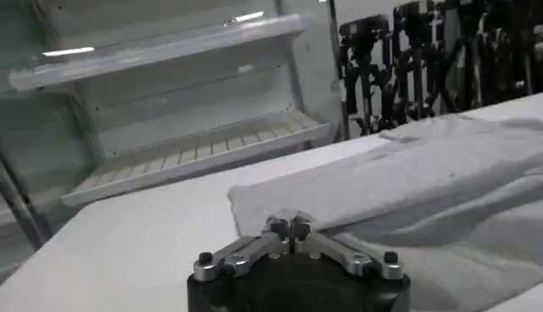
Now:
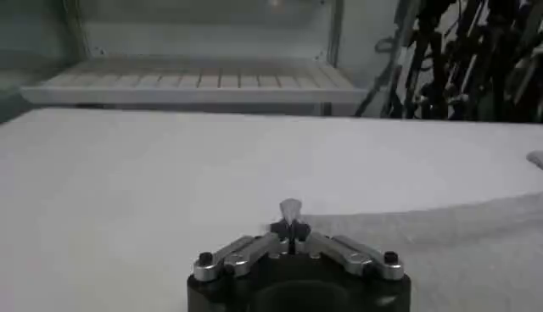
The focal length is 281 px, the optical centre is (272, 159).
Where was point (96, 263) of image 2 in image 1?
[159, 271]
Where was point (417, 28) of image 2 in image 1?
[356, 65]
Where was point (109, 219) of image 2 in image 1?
[159, 250]
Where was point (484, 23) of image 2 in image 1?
[409, 47]
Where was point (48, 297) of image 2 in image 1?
[139, 290]
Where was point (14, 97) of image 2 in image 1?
[57, 206]
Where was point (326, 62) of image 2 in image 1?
[295, 110]
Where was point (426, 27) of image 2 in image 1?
[363, 63]
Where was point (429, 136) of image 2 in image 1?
[365, 147]
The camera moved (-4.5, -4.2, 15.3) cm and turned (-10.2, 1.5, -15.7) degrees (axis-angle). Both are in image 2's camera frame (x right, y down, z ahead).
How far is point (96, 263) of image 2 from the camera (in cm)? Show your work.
Match in image 1: (159, 271)
Lens distortion: small
With the camera's turn undone = (159, 271) rotated by (10.2, -1.5, 15.7) degrees = (137, 184)
Disparity in y = 184 - 263 = -79 px
Pixels from centre = 184 - 159 = 25 px
Depth = (focal length * move down - pixels from centre * move ahead) / disparity = (281 * (-4.2) - 25 * 15.3) / (-79) = (-1180.2 - 382.5) / (-79) = -1562.7 / (-79) = 19.8 cm
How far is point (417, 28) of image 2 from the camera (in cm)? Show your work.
Match in image 1: (356, 65)
Lens distortion: small
With the camera's turn undone = (356, 65) rotated by (10.2, -1.5, 15.7) degrees = (385, 35)
Disparity in x = 385 - 417 = -32 px
Pixels from centre = 385 - 272 = 113 px
Depth = (focal length * move right - pixels from centre * move ahead) / disparity = (281 * (-4.5) - 113 * 15.3) / (-32) = (-1264.5 - 1728.9) / (-32) = -2993.4 / (-32) = 93.5 cm
